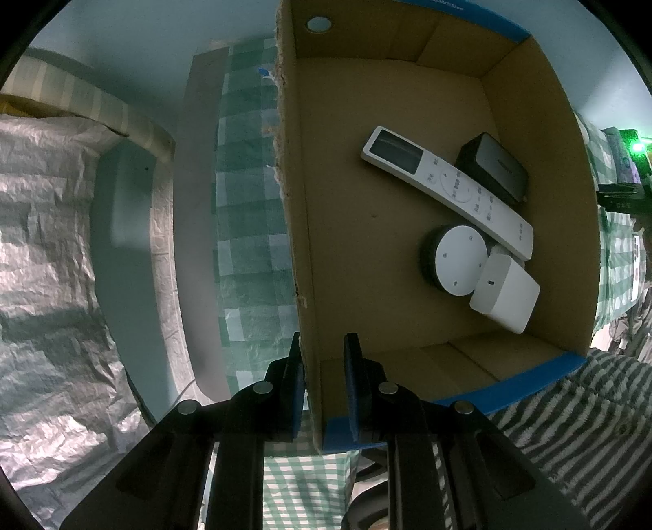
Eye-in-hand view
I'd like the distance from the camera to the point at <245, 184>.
around 19.0 cm

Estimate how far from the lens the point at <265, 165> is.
around 18.9 cm

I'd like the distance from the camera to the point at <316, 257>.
around 18.9 cm

